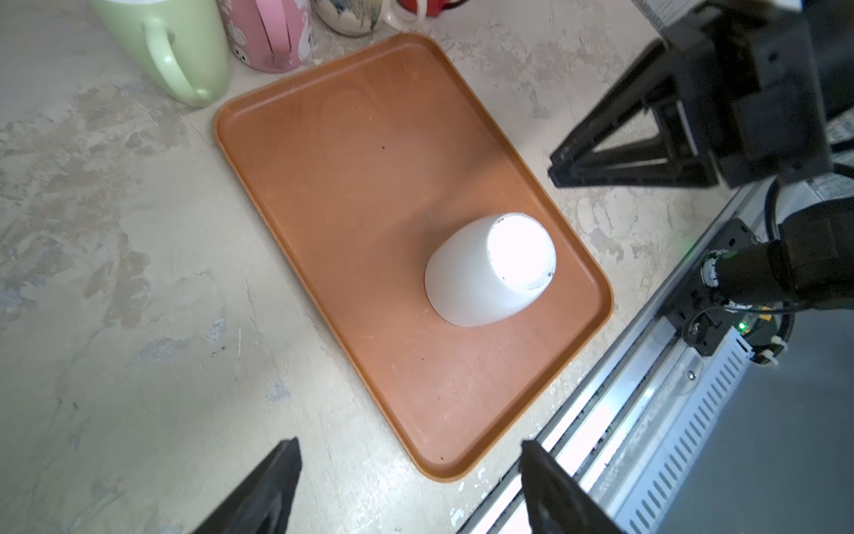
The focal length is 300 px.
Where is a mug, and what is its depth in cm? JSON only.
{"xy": [484, 272], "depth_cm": 20.3}
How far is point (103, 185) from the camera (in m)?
0.26
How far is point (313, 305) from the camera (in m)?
0.27
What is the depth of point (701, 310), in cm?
34.1
